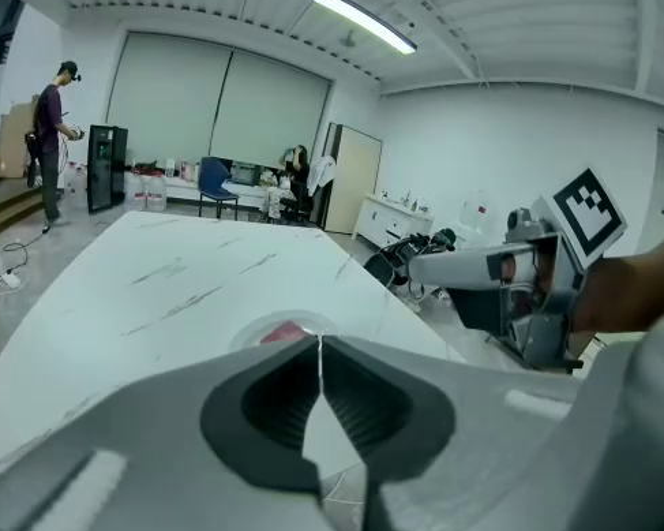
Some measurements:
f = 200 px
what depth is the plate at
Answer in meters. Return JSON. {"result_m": 0.31}
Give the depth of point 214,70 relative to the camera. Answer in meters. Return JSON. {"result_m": 2.07}
